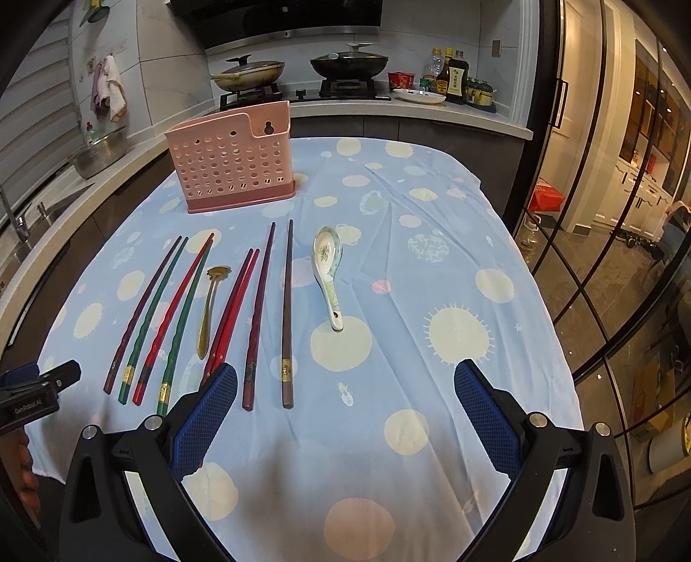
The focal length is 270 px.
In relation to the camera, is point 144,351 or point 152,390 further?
point 144,351

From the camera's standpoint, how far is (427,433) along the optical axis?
0.169m

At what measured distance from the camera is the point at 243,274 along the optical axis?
277 mm

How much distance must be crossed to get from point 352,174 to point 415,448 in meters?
0.424

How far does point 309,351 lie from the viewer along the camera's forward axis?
0.713ft

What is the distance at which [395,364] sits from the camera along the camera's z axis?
0.209 m

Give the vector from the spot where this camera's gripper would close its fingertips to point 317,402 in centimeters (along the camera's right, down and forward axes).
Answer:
(-2.4, 4.7, 5.9)

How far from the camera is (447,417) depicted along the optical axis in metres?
0.176

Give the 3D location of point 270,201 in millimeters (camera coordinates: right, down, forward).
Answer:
(-118, -136, 382)

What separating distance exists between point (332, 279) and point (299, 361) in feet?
0.302

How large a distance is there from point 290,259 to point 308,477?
217mm

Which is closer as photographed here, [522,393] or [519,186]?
[522,393]

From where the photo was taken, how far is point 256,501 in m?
0.133

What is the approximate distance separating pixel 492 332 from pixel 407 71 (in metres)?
1.404

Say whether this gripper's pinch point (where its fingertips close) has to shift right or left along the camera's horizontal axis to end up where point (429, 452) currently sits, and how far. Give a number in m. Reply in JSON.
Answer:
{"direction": "right", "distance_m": 0.058}

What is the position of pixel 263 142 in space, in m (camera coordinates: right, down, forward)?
(-0.115, -0.202, 0.314)

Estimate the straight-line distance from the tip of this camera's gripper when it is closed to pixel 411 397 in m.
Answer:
0.089

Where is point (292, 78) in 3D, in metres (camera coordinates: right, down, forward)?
(-0.285, -1.099, 1.049)

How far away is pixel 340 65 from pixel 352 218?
2.745 ft

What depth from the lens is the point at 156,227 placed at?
35.4 centimetres

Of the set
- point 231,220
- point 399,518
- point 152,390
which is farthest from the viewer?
point 231,220

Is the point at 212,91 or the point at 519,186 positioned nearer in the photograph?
the point at 519,186

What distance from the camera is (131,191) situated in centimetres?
55.9

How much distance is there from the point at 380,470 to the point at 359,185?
39.4 centimetres

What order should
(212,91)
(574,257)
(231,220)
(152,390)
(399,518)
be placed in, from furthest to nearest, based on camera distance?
(574,257), (212,91), (231,220), (152,390), (399,518)

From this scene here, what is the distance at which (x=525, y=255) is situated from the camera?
1.204 metres

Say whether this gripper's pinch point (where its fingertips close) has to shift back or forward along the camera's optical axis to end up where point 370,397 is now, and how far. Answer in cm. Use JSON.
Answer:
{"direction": "forward", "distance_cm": 6.1}
